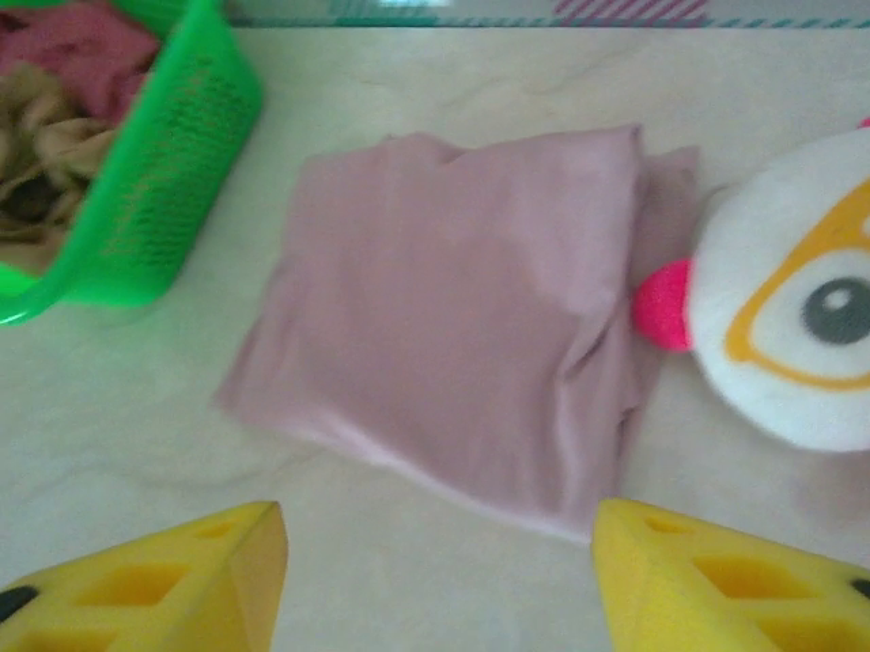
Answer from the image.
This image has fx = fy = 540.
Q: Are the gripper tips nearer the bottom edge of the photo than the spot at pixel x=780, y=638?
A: no
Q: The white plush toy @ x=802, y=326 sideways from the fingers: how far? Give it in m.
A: right: 0.123m
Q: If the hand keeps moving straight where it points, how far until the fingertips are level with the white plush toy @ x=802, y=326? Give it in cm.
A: about 9.1cm
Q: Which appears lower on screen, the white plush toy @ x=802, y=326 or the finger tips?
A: the finger tips
